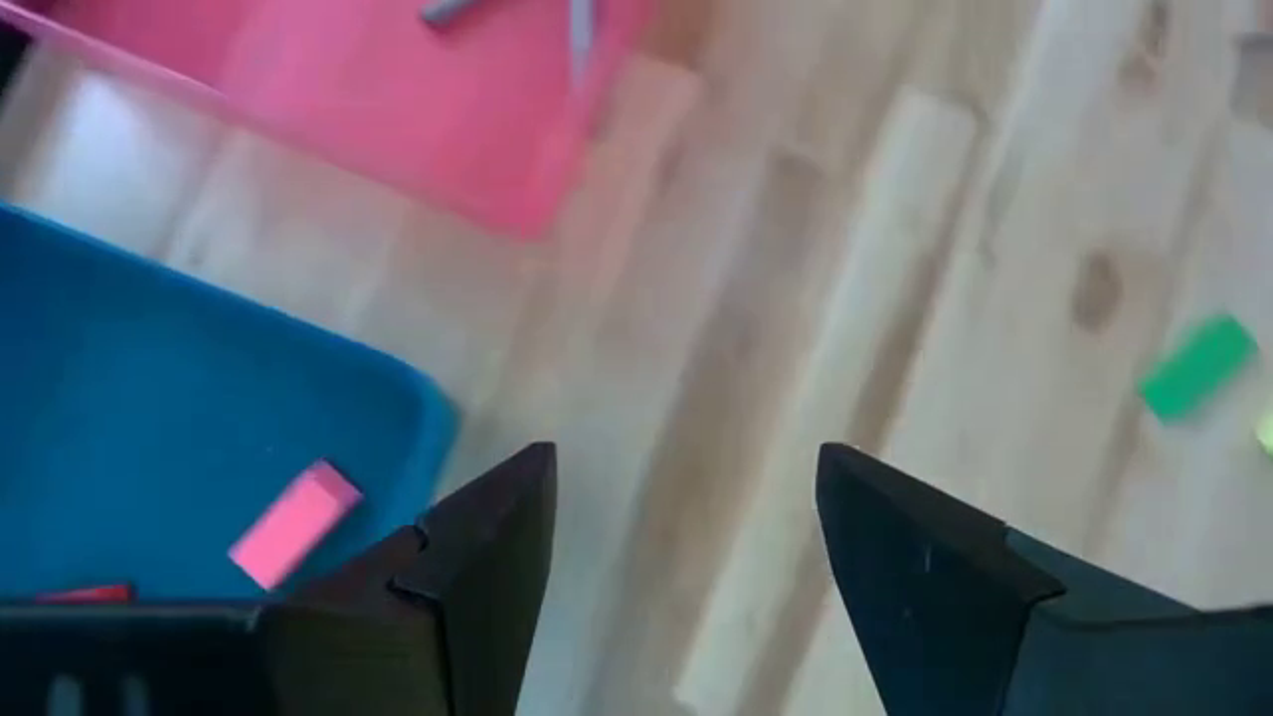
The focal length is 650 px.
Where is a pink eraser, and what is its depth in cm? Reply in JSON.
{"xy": [293, 522], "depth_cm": 25.4}
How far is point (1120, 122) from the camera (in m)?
0.285
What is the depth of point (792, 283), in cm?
27.6
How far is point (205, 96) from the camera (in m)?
0.280
